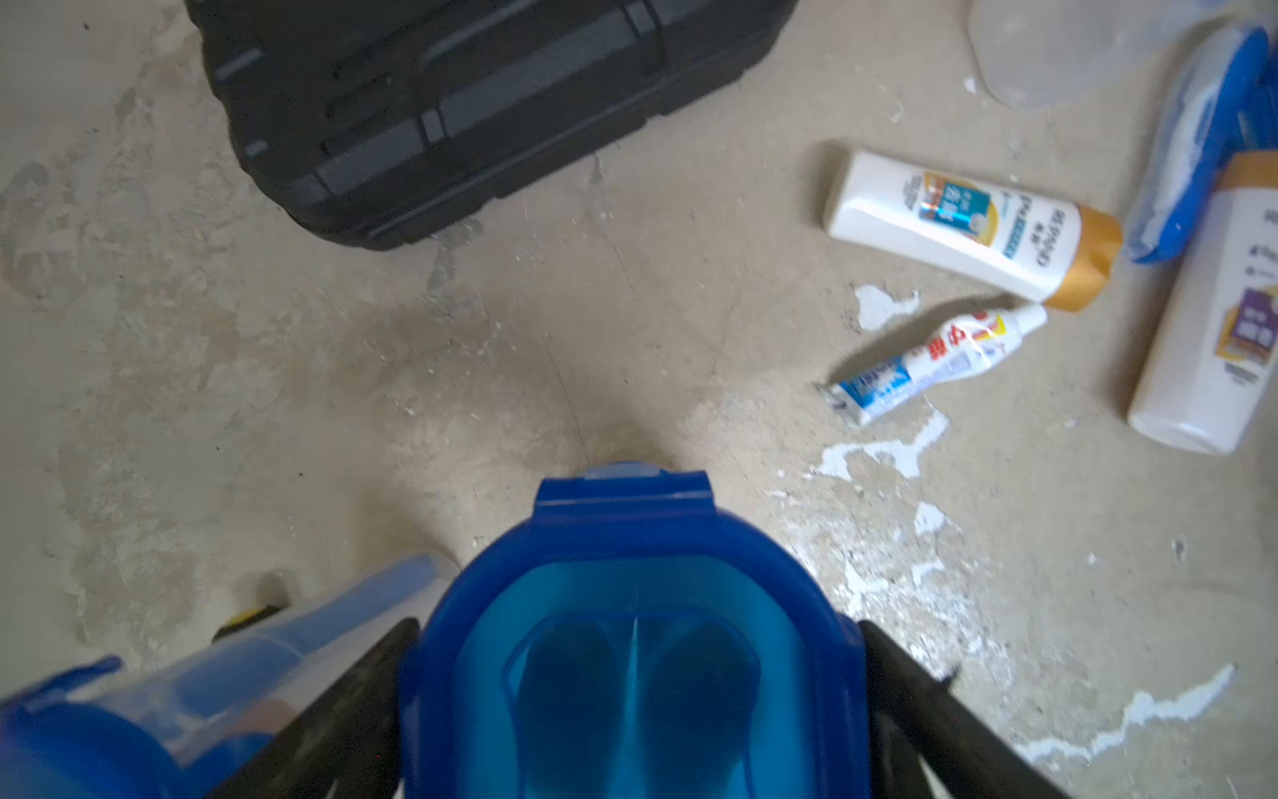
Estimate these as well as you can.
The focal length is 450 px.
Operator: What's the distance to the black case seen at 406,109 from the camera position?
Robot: Maybe 17.0 centimeters.
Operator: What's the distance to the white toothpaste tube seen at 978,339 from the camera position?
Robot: Maybe 20.2 centimeters.
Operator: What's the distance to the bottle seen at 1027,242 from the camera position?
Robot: Maybe 19.2 centimeters.
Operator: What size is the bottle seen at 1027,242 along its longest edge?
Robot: around 12.1 centimeters
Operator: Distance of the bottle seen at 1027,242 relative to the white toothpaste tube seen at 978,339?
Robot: Best guess: 4.1 centimeters.
